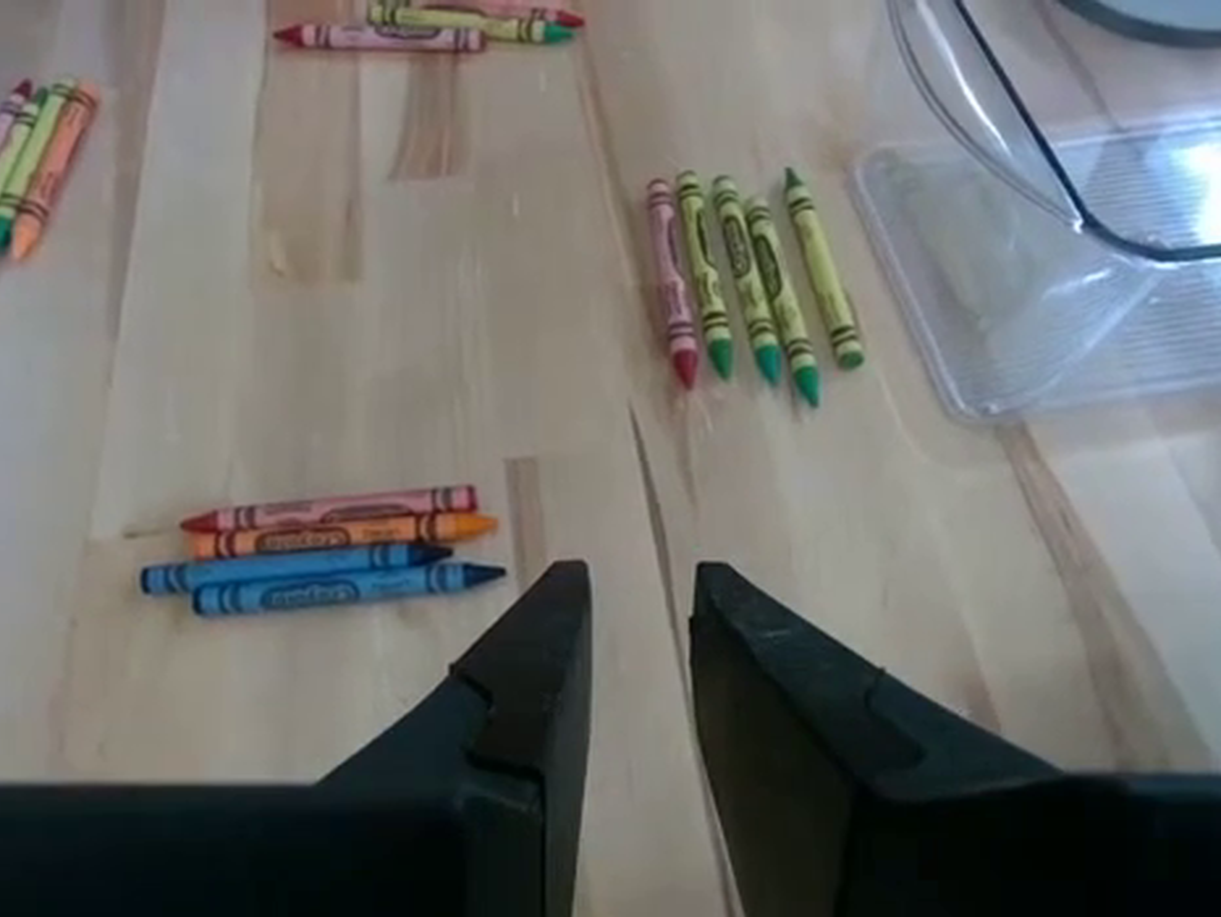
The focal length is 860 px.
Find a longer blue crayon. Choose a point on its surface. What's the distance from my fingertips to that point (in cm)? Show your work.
Where the fingertips would meet: pixel (659, 608), depth ≈ 10.9 cm
Longer blue crayon: pixel (444, 577), depth ≈ 25.5 cm
Forward = object depth - fingertip depth = 25.5 - 10.9 = 14.6 cm
Right of the fingertips ≈ -5.0 cm
Down from the fingertips ≈ 1.6 cm
Total distance = sqrt(forward^2 + right^2 + down^2) = sqrt(14.6^2 + (-5.0)^2 + 1.6^2) = 15.5 cm
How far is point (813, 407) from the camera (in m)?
0.288
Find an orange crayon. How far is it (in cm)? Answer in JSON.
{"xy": [43, 195], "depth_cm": 32.5}
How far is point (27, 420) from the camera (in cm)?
28.5
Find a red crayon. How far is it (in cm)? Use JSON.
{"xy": [451, 499], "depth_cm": 26.7}
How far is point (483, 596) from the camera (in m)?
0.257
